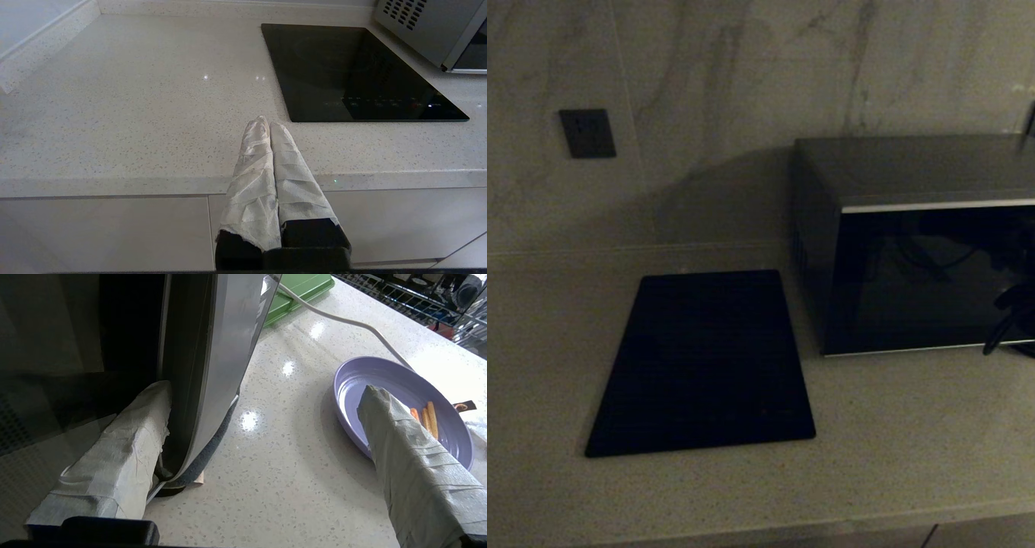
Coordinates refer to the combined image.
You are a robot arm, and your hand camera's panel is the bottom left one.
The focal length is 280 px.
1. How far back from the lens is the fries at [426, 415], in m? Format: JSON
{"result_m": 0.414}
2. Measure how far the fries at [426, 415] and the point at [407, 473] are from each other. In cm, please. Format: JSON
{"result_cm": 39.1}
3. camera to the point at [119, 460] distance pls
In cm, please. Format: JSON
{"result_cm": 8.1}
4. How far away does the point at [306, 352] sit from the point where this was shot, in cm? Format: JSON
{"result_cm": 44.6}
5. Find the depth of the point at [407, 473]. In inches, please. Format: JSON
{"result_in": 3.5}
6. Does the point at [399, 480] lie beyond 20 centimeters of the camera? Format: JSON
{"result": false}
